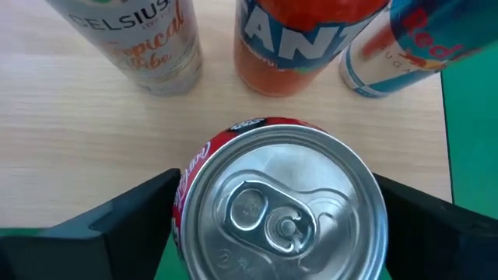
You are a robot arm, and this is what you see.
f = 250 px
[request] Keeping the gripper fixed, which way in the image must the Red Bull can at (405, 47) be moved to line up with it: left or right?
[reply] left
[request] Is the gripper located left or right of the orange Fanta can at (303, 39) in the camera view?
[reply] left
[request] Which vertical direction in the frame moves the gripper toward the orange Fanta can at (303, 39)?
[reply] up
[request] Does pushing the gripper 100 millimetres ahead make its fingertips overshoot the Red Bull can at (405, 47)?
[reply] yes
